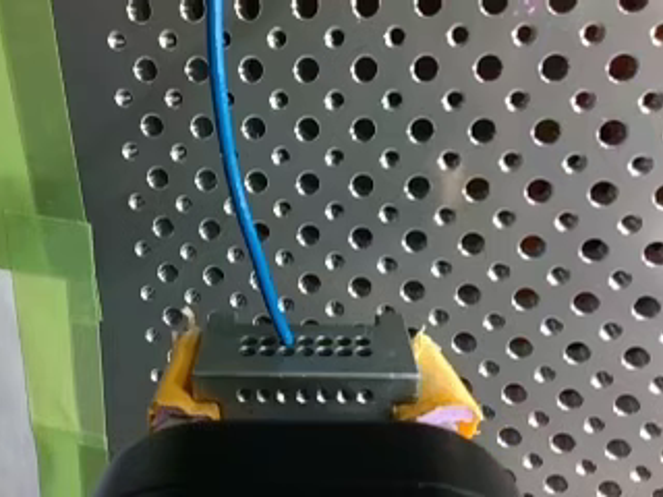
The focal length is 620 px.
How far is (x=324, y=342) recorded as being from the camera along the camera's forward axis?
11.7 cm

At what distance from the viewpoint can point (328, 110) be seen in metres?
0.22

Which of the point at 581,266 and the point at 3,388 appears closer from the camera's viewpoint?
the point at 581,266

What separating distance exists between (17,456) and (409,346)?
275 millimetres

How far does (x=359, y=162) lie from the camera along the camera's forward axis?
8.87 inches

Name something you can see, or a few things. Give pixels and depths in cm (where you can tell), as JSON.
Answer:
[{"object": "blue cable", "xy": [237, 174]}, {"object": "grey connector", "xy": [307, 359], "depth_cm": 11.2}]

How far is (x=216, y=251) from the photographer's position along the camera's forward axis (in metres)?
0.25

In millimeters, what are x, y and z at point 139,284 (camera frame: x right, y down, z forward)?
(-81, 15, 259)

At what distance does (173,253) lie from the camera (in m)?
0.25

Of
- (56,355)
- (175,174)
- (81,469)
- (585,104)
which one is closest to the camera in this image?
(585,104)

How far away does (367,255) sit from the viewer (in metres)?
0.24

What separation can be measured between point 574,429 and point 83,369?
211 millimetres

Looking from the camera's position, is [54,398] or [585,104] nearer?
[585,104]

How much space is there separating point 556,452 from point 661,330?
63 millimetres

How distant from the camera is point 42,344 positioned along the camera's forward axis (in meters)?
0.28

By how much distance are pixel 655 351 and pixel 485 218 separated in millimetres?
78

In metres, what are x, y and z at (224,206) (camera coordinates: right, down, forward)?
(-0.041, -0.017, 0.241)

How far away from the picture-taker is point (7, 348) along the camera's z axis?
28.5cm
